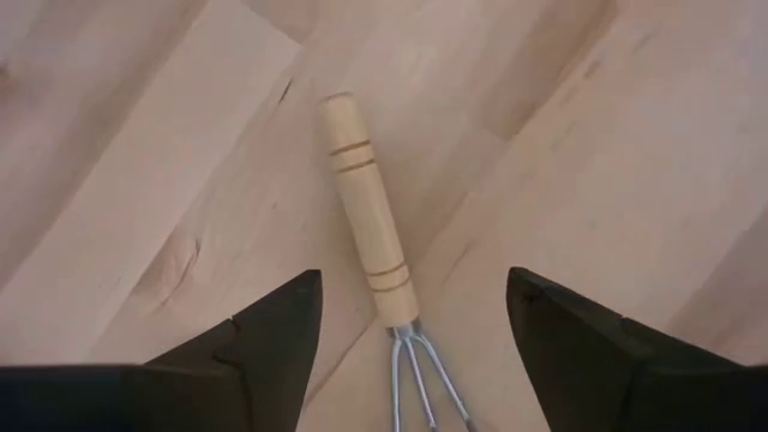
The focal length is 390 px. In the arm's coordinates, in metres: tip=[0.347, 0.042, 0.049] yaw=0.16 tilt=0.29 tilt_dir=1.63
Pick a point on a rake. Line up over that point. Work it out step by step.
Rake: pixel (373, 253)
Going straight down, the gripper lands at: (404, 257)
Gap right in the image: about -0.012 m
Gap up in the image: about 0.002 m
Image right, in the arm's axes = (cos(yaw), sin(yaw)) = (cos(0.16), sin(0.16)) = (0.987, 0.159)
Image up, in the arm's axes = (-sin(yaw), cos(yaw)) = (-0.159, 0.987)
Move = gap right * image right + gap up * image up = -0.012 * (0.987, 0.159) + 0.002 * (-0.159, 0.987) = (-0.012, 0.000) m
New position = tip + move = (0.347, 0.042) + (-0.012, 0.000) = (0.335, 0.042) m
Length of the move = sqrt((-0.012)^2 + 0.000^2) = 0.012 m
Lined up already (within 0.02 m)? 0.012 < 0.02, so yes
